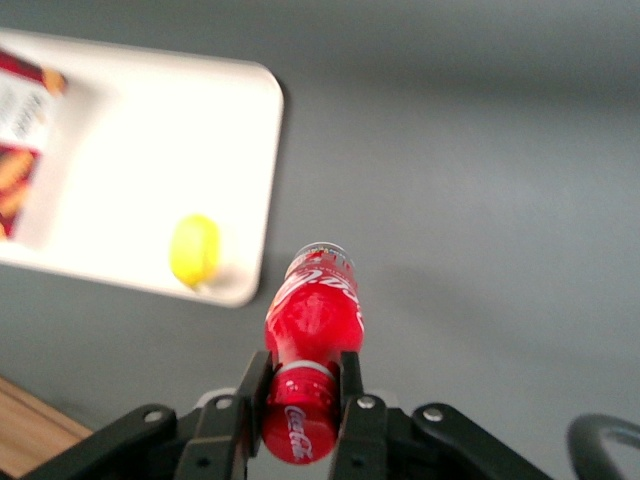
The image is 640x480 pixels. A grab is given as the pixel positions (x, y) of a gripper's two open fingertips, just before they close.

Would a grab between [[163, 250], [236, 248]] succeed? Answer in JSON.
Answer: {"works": true}

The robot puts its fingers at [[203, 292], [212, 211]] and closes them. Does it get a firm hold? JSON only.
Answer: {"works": true}

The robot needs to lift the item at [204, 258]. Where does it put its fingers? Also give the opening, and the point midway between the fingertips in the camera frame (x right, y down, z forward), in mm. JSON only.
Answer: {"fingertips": [[168, 251], [231, 249]], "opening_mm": 72, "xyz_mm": [-137, 11, 422]}

